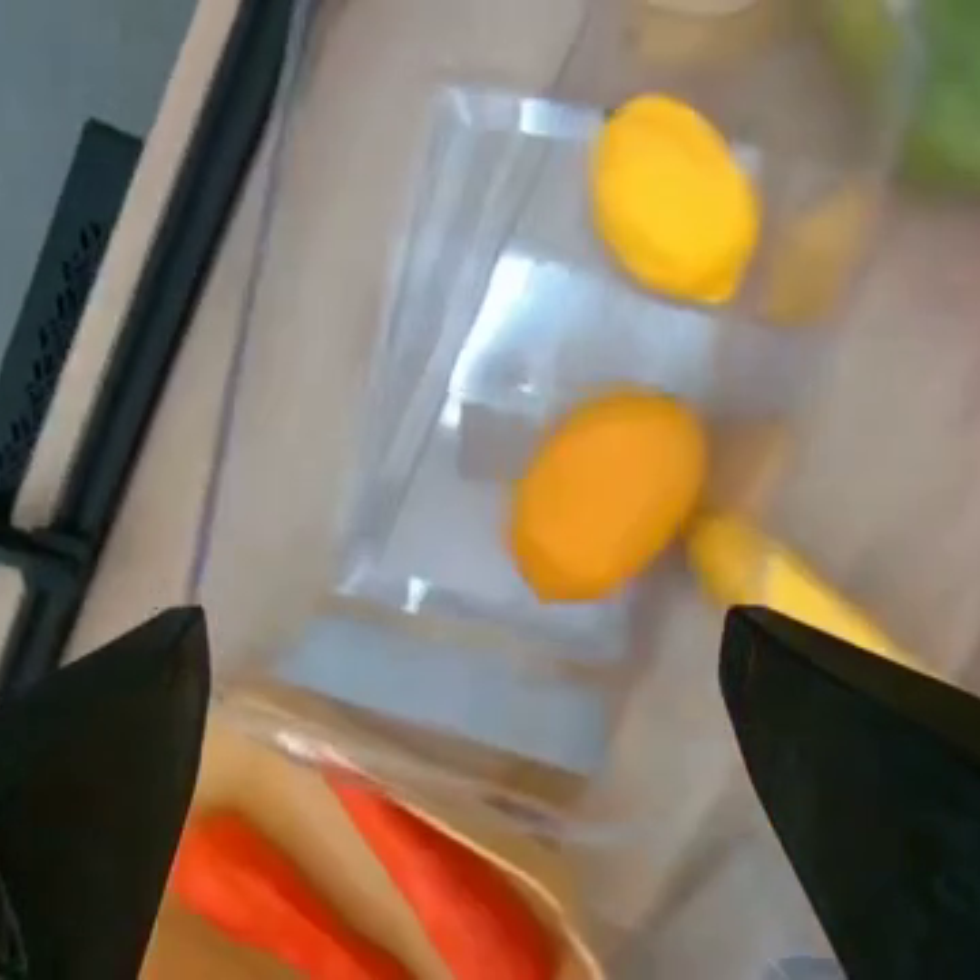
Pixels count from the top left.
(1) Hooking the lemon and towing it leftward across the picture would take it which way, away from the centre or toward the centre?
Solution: toward the centre
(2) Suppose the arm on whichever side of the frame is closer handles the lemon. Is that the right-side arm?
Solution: yes
